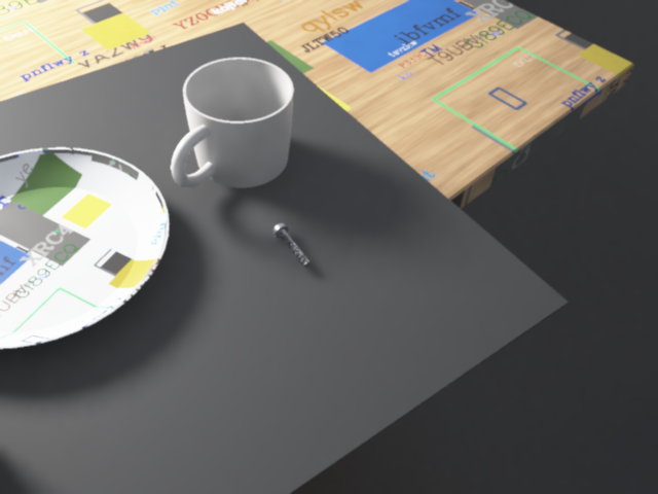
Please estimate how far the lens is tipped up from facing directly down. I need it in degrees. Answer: 42°
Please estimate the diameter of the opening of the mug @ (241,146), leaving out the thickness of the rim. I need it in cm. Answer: 8.1 cm
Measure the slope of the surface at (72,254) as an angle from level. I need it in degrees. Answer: 0°
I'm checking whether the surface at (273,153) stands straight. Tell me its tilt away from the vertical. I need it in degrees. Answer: 4°
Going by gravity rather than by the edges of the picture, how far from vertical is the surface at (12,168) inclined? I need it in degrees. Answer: 50°
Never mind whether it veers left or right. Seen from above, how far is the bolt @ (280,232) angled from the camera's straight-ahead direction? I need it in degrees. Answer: 35°
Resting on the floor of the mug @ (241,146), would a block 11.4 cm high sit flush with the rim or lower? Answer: no
